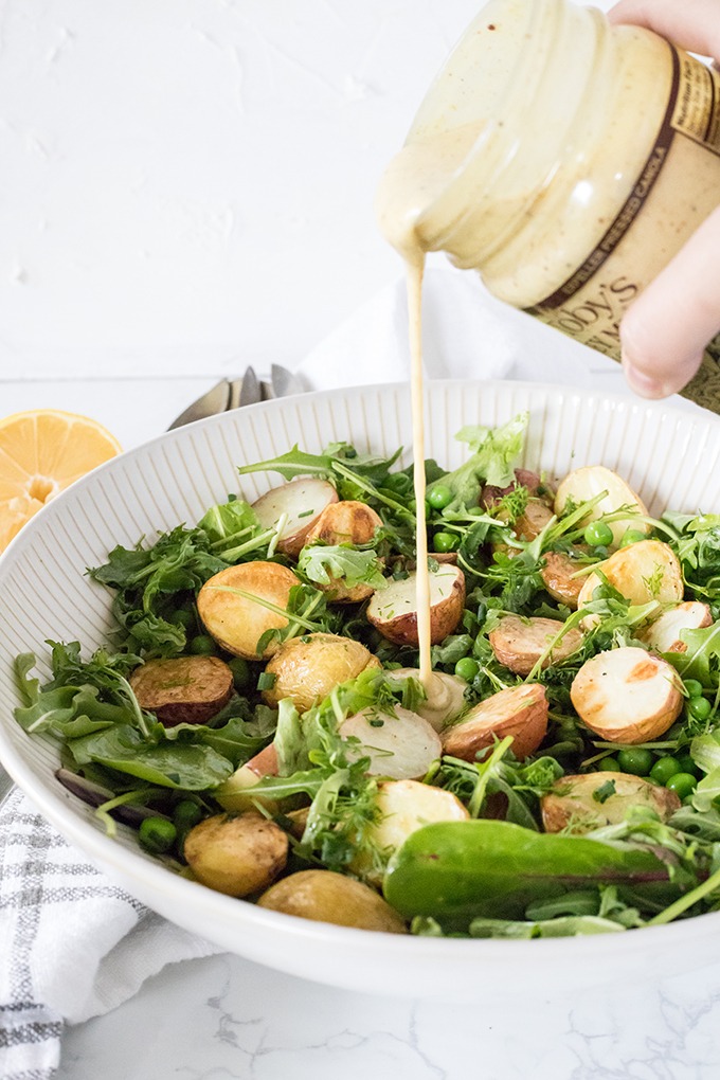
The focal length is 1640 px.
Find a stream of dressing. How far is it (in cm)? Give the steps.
Location: (401, 232)
Endpoints: (419, 142), (428, 695)
Size in the image = √((428 − 419)² + (695 − 142)²) = 553 px
Real size ≈ 18.7 cm
Distance from the camera = focal length × real size / size in the image = 1640 × 18.7 / 553 = 55.5 cm
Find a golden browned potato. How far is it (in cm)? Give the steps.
Location: (333, 902)
Endpoints: (268, 888), (403, 922)
Size in the image = √((403 − 268)² + (922 − 888)²) = 139 px
Real size ≈ 4.5 cm
Distance from the camera = focal length × real size / size in the image = 1640 × 4.5 / 139 = 53.1 cm
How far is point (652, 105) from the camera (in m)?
0.527
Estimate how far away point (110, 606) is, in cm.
68.1
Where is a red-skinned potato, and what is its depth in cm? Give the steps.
Location: (605, 809)
Endpoints: (540, 807), (675, 794)
Size in the image = √((675 − 540)² + (807 − 794)²) = 136 px
Real size ≈ 4.7 cm
Distance from the camera = focal length × real size / size in the image = 1640 × 4.7 / 136 = 56.7 cm
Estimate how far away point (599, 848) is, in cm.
51.9
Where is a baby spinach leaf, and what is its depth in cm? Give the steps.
Location: (504, 868)
Endpoints: (385, 875), (664, 864)
Size in the image = √((664 − 385)² + (875 − 864)²) = 279 px
Real size ≈ 8.8 cm
Distance from the camera = focal length × real size / size in the image = 1640 × 8.8 / 279 = 51.7 cm
